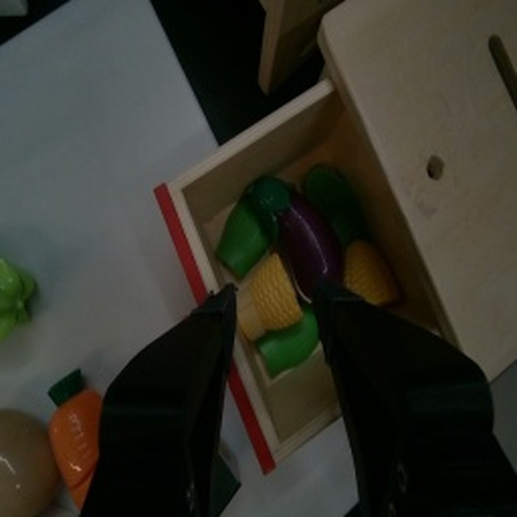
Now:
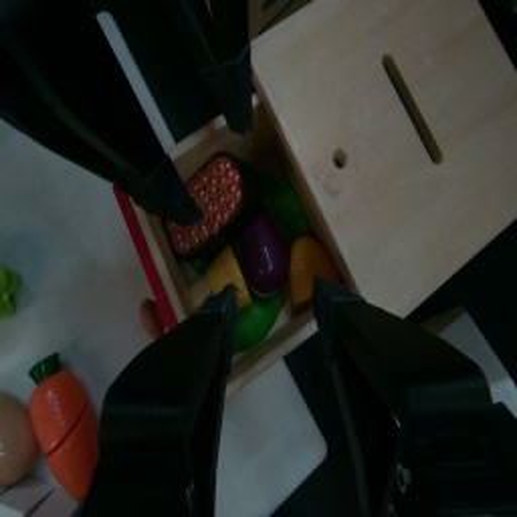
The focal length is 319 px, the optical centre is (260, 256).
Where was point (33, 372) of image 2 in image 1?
[53, 393]
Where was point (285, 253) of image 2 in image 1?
[341, 264]
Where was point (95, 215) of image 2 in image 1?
[119, 208]
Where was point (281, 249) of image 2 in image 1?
[337, 260]
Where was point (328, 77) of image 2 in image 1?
[421, 63]
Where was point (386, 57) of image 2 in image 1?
[494, 39]
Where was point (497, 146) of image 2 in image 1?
out of view
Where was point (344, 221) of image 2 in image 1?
[439, 247]
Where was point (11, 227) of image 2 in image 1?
[22, 219]
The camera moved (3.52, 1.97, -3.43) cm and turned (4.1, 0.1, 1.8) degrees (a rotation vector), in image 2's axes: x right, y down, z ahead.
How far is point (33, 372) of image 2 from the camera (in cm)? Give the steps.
In image 1: (53, 393)
Lens distortion: small, but non-square pixels can throw off triangulation
Depth ~ 22.7 cm
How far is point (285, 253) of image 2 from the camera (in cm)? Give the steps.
In image 1: (341, 264)
Lens distortion: small
With the camera's turn undone = (341, 264) rotated by (-4.1, -0.1, -1.8) degrees = (341, 284)
Disparity in x = 341 - 285 = 56 px
Pixels from centre = 341 - 260 = 81 px
Depth = (focal length * move right - pixels from centre * move ahead) / disparity = (319 * 3.52 - 81 * (-3.43)) / 56 = (1122.88 - (-277.83)) / 56 = 1400.71 / 56 = 25.0 cm
